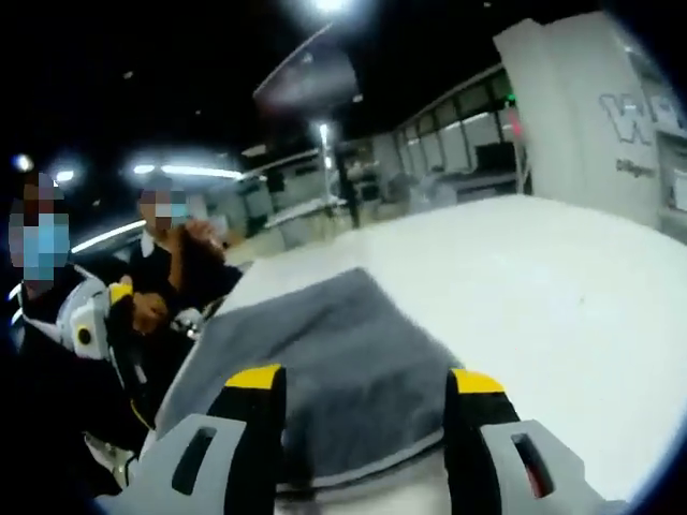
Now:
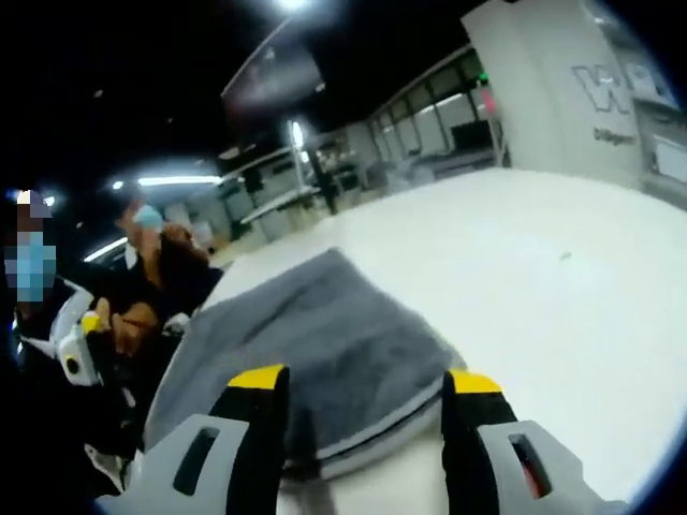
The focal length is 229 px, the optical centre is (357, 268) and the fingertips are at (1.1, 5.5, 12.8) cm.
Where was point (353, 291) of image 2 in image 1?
[382, 314]
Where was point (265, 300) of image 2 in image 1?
[289, 314]
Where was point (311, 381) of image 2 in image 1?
[340, 405]
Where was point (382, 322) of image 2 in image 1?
[413, 352]
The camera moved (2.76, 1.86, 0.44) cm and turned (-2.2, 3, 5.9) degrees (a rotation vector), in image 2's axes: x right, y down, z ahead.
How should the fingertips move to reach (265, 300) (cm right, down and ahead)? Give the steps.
Same point in image 1: (289, 314)
Lens distortion: too large to triangulate
Depth by eye ≈ 34.1 cm
Right of the camera ≈ -14.7 cm
Down from the camera ≈ 5.2 cm
Offset = (right, down, depth) - fingertips = (-14.7, 5.2, 34.1) - (1.1, 5.5, 12.8) = (-15.8, -0.3, 21.3) cm
Between the fingers? no
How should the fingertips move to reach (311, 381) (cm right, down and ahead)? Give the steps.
Same point in image 1: (340, 405)
Lens distortion: too large to triangulate
Depth by eye ≈ 16.7 cm
Right of the camera ≈ -3.7 cm
Down from the camera ≈ 9.2 cm
Offset = (right, down, depth) - fingertips = (-3.7, 9.2, 16.7) - (1.1, 5.5, 12.8) = (-4.8, 3.7, 3.9) cm
Between the fingers? no
